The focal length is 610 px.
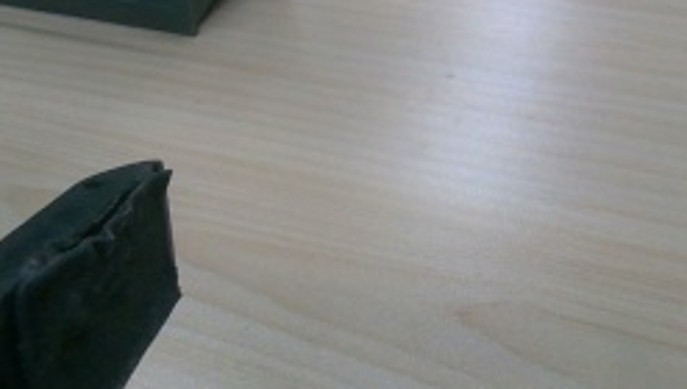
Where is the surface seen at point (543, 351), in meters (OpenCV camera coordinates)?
(0.050, 0.039, 0.149)

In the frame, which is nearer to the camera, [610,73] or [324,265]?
[324,265]

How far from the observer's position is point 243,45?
0.274m

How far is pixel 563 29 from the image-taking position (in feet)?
0.924

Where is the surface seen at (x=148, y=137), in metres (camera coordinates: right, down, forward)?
(-0.069, -0.021, 0.221)

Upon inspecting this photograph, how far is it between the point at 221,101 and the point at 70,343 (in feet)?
0.587

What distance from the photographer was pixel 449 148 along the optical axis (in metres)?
0.212

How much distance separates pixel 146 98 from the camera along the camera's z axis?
242 mm

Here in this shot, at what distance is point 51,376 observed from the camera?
65 millimetres

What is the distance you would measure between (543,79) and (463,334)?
13.6 centimetres

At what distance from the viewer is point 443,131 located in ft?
0.720

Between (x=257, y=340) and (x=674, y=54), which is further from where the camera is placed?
(x=674, y=54)

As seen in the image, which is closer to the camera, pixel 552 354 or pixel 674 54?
pixel 552 354

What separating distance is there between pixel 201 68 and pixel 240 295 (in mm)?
127

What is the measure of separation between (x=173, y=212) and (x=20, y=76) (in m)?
0.117

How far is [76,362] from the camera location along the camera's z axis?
69 millimetres

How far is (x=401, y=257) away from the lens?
0.572 feet

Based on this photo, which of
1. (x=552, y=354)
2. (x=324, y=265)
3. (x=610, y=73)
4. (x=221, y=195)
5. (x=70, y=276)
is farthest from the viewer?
(x=610, y=73)

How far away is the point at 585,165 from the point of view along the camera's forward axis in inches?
7.97

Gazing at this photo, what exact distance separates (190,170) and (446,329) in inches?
4.02

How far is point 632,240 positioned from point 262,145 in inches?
4.92

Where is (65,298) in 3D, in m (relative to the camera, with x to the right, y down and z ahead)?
(-0.029, 0.011, 0.067)

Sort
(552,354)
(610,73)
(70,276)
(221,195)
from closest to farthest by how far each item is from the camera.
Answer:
(70,276), (552,354), (221,195), (610,73)
